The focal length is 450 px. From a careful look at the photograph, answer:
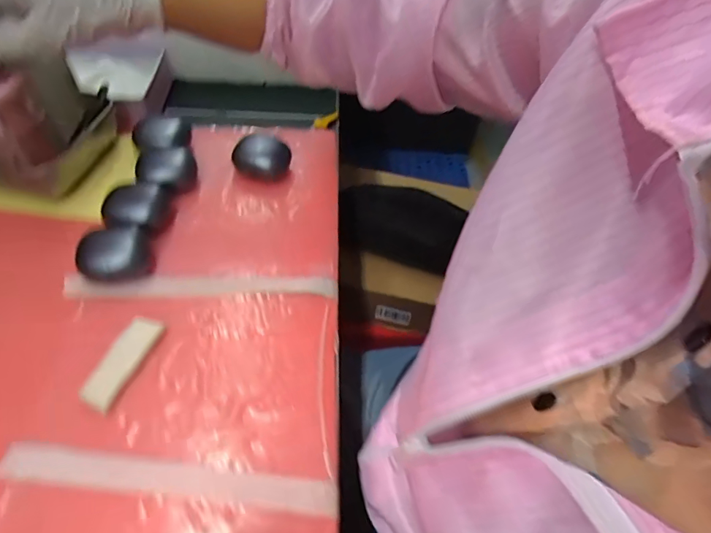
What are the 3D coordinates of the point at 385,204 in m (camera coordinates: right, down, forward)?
(0.043, -0.093, 0.680)

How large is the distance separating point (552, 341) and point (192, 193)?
341 millimetres

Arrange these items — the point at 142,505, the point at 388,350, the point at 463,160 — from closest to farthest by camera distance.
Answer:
the point at 142,505 < the point at 388,350 < the point at 463,160

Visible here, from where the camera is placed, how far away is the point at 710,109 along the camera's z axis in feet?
0.521

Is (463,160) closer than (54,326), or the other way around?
(54,326)

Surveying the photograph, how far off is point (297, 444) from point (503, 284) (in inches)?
6.84

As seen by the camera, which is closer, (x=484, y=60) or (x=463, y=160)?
(x=484, y=60)

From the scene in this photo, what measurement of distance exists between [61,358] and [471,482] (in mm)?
284

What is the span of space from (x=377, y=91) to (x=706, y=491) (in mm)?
313

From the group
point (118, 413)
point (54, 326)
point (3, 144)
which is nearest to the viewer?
point (118, 413)

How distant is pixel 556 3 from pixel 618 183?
0.323ft

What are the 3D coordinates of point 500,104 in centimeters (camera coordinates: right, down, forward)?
(9.6, -10.8, 31.2)

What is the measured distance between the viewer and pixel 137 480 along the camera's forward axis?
26.9cm

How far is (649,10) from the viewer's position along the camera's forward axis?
18.1 cm

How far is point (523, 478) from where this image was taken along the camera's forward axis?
7.44 inches

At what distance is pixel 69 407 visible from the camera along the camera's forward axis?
0.950 feet

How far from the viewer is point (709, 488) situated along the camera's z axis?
169 mm

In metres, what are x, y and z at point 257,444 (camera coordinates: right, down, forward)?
(-0.065, 0.117, 0.292)

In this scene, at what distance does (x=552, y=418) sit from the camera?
20.9 cm

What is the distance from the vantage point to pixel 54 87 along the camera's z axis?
409 mm

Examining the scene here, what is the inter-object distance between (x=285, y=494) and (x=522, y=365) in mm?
166

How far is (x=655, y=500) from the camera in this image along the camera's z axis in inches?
7.14

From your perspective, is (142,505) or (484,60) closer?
(142,505)
